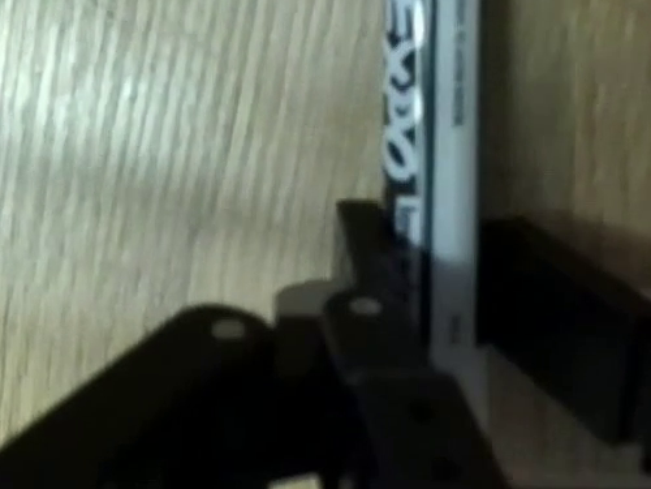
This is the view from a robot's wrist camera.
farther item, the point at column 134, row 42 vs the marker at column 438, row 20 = The point at column 134, row 42
